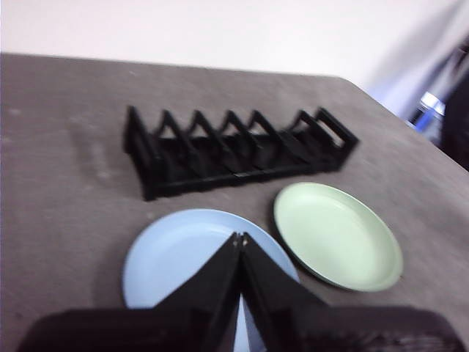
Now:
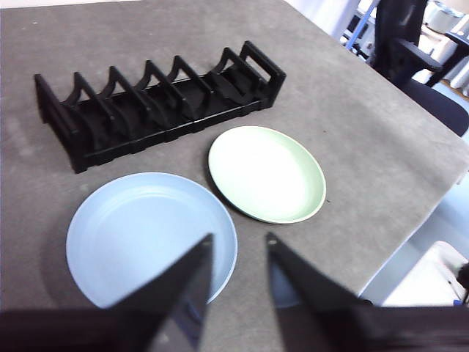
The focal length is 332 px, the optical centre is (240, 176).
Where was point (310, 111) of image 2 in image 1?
[379, 182]
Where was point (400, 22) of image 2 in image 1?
[468, 118]
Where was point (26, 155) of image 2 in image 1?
[102, 177]
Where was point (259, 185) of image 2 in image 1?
[325, 245]
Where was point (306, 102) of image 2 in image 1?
[375, 173]
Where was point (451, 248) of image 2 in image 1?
out of view
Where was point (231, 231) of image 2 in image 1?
hidden
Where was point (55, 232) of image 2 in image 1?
[115, 252]
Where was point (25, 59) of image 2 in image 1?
[119, 99]
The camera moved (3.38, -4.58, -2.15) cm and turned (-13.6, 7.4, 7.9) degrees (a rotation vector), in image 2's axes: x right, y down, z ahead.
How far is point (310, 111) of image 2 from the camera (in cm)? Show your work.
Same point in image 1: (379, 182)
Lens distortion: small
Without the rotation = (379, 182) rotated by (13.6, -7.4, -7.9) degrees = (328, 87)
Disparity in y = 87 - 111 = -24 px
Pixels from centre = 87 - 176 = -89 px
Depth = (focal length * move down - pixels from centre * move ahead) / disparity = (332 * (-4.58) - (-89) * (-2.15)) / (-24) = (-1520.56 - 191.35) / (-24) = -1711.91 / (-24) = 71.3 cm
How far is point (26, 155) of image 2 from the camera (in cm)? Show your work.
Same point in image 1: (102, 177)
Lens distortion: small
Without the rotation = (102, 177) rotated by (13.6, -7.4, -7.9) degrees = (41, 118)
Disparity in y = 118 - 155 = -37 px
Pixels from centre = 118 - 176 = -58 px
Depth = (focal length * move down - pixels from centre * move ahead) / disparity = (332 * (-4.58) - (-58) * (-2.15)) / (-37) = (-1520.56 - 124.7) / (-37) = -1645.26 / (-37) = 44.5 cm
